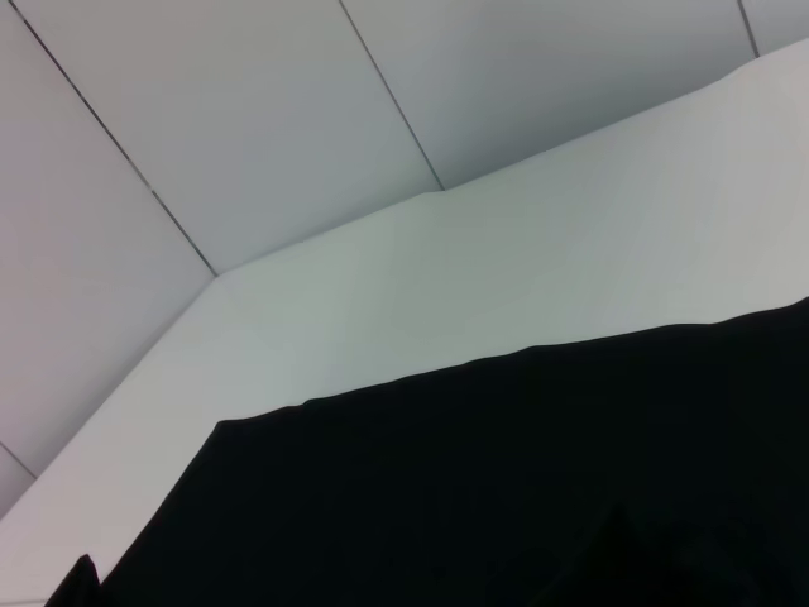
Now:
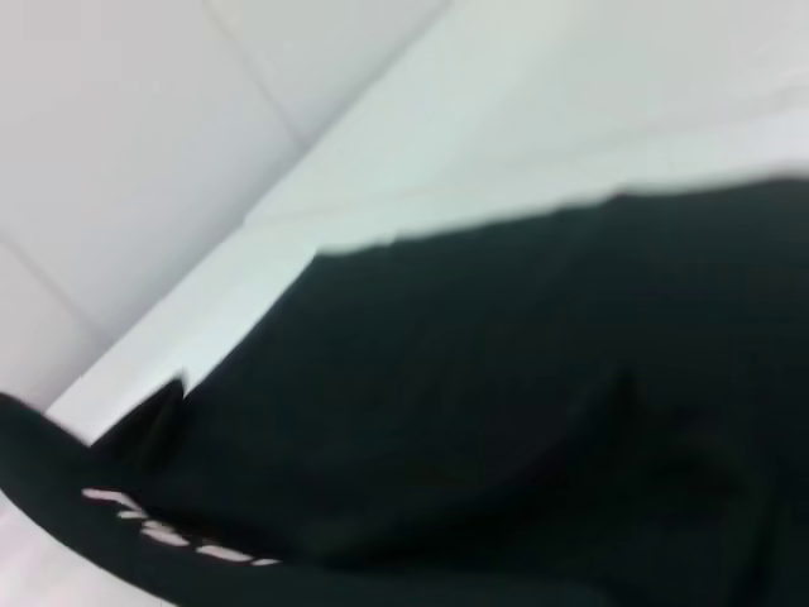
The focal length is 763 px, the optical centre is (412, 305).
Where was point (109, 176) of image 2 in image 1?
out of view
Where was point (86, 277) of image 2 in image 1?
out of view
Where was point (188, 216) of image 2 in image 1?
out of view
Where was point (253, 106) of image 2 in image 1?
out of view
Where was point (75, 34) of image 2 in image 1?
out of view
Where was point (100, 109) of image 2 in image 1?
out of view
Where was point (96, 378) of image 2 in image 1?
out of view
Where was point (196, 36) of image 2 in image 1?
out of view
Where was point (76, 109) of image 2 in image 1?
out of view
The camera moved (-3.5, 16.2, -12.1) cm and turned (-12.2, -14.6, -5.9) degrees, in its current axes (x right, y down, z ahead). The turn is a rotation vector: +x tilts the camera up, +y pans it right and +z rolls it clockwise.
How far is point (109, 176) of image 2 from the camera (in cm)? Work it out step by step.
In image 1: out of view, so can't triangulate
Depth: about 97.3 cm
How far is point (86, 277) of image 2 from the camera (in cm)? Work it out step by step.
In image 1: out of view, so can't triangulate
Depth: about 96.4 cm
